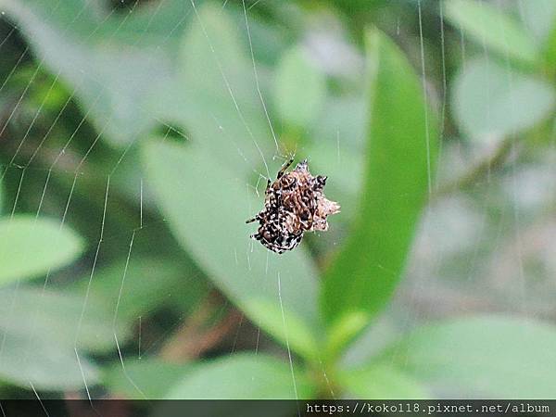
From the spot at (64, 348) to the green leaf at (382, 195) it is 45 millimetres.
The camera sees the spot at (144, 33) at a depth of 141 millimetres.
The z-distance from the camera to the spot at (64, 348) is 121 millimetres.
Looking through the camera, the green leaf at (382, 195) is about 129 millimetres away.
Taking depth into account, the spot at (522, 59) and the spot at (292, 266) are 51 millimetres apart.
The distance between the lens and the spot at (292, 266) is 137 millimetres.
